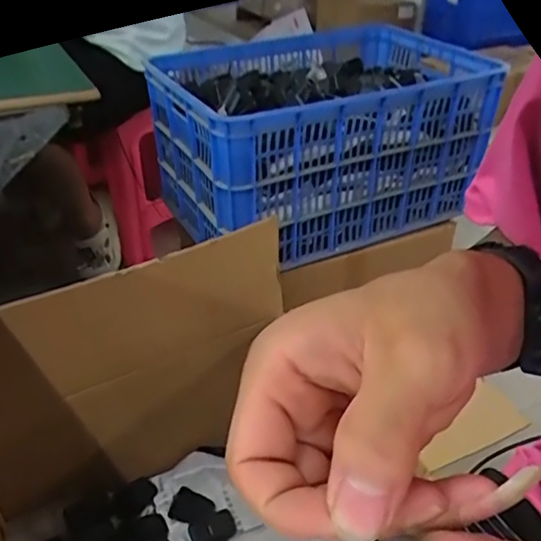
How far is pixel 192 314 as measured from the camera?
0.800 meters

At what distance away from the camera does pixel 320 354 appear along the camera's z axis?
0.602ft

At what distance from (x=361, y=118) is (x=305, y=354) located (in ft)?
2.524

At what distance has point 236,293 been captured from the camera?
82.8cm

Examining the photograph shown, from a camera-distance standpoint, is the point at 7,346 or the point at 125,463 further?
the point at 125,463

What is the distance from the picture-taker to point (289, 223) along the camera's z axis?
0.935 m

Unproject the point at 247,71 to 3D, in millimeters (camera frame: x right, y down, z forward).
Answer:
(-47, -399, 1112)

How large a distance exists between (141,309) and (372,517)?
0.626 metres

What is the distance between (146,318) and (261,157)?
0.296 meters

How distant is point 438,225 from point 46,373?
75.7cm

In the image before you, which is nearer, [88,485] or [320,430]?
[320,430]

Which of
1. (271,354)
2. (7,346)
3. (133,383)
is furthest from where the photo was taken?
(133,383)

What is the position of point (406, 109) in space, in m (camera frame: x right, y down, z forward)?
(0.227, -0.269, 0.925)

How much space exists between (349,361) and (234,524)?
758mm

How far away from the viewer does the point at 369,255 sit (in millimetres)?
1049

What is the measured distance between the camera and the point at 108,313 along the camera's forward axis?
728 mm

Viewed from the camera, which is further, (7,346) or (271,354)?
(7,346)

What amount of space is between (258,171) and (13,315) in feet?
1.314

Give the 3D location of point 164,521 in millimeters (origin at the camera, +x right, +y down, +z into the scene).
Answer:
(-163, 386, 856)

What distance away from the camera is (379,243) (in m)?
1.050

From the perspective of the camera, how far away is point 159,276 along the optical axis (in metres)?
0.726

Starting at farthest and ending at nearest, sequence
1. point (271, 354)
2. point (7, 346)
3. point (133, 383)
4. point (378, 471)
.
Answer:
1. point (133, 383)
2. point (7, 346)
3. point (271, 354)
4. point (378, 471)

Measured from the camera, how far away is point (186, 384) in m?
0.859
